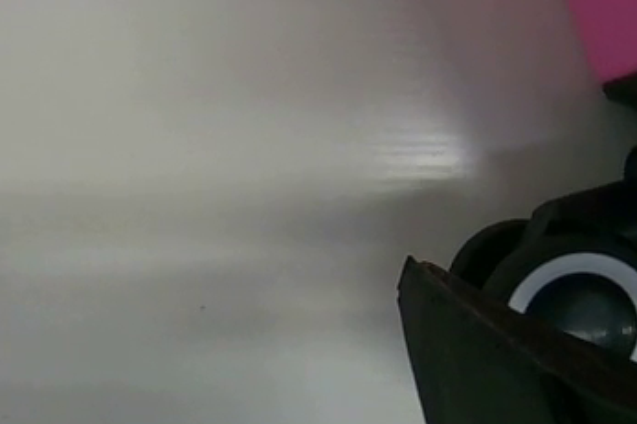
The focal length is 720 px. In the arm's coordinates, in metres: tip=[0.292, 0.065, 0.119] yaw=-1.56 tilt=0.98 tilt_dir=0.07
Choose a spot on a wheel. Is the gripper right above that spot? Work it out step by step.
Wheel: at (584, 298)
Going straight down, the gripper lands at: (230, 272)
Error right in the picture ≈ 0.106 m
Error up in the picture ≈ -0.007 m
Picture right, in the arm's axes = (cos(yaw), sin(yaw)) = (cos(-1.56), sin(-1.56)) = (0.011, -1.000)
Picture up, in the arm's axes = (-sin(yaw), cos(yaw)) = (1.000, 0.011)
Move = error right · picture right + error up · picture up = 0.106 · (0.011, -1.000) + (-0.007) · (1.000, 0.011) = (-0.006, -0.106) m
New position = tip + move = (0.292, 0.065) + (-0.006, -0.106) = (0.286, -0.041) m
Length of the move = √((-0.006)² + (-0.106)²) = 0.106 m
Lined up (within 0.02 m)? 0.106 ≥ 0.02, so no
